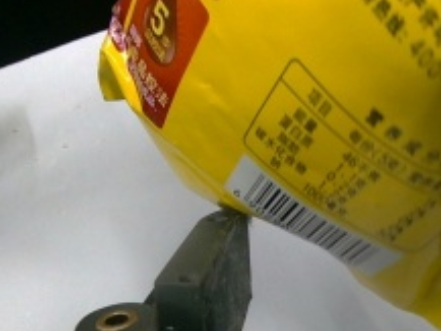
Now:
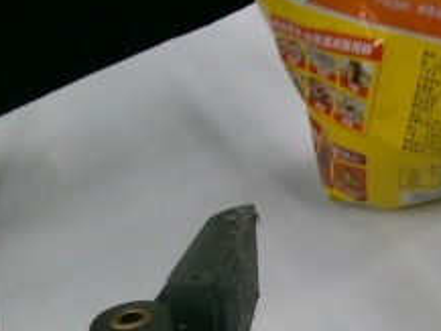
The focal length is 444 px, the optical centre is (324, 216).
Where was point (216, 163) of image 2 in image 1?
hidden
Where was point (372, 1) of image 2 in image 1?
out of view
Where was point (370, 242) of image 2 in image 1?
hidden
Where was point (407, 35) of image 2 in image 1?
out of view
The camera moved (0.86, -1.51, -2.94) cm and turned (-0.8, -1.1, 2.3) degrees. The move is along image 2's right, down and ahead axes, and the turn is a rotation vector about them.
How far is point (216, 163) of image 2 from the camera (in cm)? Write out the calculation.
Same point in image 1: hidden, so can't triangulate
Depth by eye ≈ 27.3 cm
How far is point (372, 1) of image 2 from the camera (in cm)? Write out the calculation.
Same point in image 1: out of view, so can't triangulate
Depth by eye ≈ 14.4 cm
